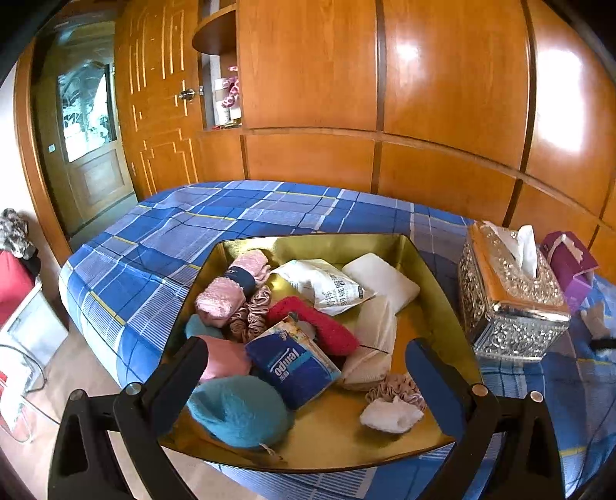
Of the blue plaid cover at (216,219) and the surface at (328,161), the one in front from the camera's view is the blue plaid cover at (216,219).
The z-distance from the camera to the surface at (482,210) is 47.3 cm.
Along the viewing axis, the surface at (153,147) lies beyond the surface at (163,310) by 90.3 cm.
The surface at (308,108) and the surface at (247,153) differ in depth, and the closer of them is the surface at (308,108).
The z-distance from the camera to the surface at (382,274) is 30.3 cm.
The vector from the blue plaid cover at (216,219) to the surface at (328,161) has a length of 32.1 cm.
